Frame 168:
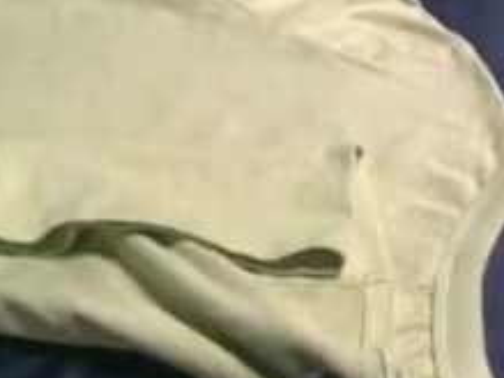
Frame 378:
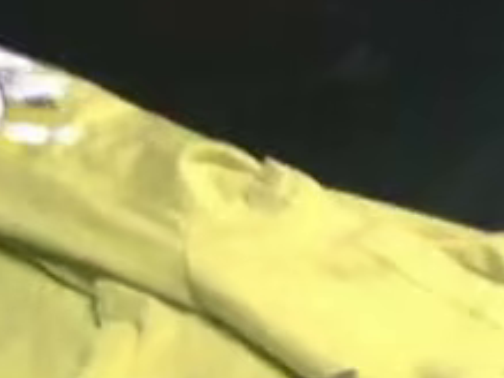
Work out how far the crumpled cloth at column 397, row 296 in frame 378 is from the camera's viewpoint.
Roughly 30.1 centimeters from the viewpoint.
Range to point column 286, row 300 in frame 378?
Depth: 30.3 centimeters.
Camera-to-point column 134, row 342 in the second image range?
I'd estimate 32.1 centimeters.
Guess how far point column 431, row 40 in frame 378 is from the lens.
I'd estimate 47.1 centimeters.
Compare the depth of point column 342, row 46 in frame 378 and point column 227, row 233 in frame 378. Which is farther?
Point column 342, row 46 in frame 378, I'd say.
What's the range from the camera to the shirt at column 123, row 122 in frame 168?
40.3 centimeters from the camera.
